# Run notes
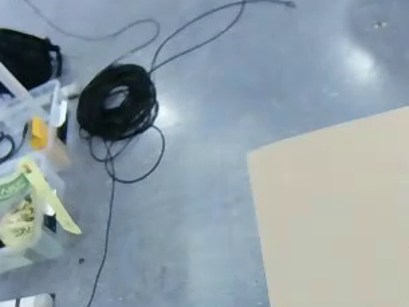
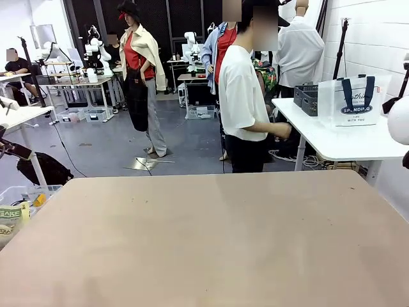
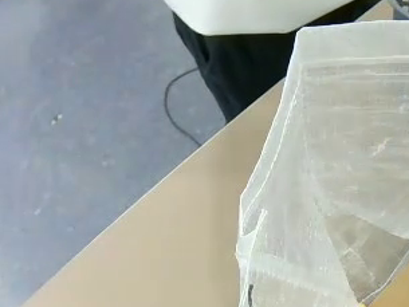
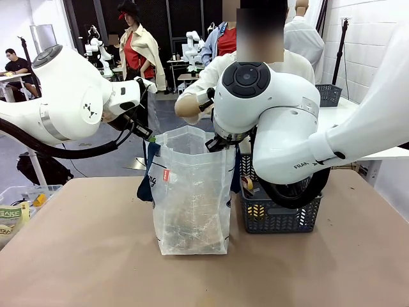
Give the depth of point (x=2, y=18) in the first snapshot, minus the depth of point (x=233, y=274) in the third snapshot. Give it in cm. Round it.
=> 235 centimeters.
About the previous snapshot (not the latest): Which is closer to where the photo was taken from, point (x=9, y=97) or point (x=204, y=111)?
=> Point (x=204, y=111).
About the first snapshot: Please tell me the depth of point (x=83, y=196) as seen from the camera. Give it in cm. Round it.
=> 175 centimeters.
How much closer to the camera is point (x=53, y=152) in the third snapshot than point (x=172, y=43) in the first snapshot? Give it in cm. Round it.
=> 35 centimeters.
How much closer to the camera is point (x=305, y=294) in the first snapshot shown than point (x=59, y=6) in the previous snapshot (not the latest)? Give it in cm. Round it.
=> 164 centimeters.
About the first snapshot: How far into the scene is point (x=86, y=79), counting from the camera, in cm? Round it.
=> 210 centimeters.
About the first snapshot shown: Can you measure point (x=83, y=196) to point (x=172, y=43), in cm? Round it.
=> 73 centimeters.
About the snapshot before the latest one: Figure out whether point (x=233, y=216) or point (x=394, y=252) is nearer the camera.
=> Point (x=394, y=252).
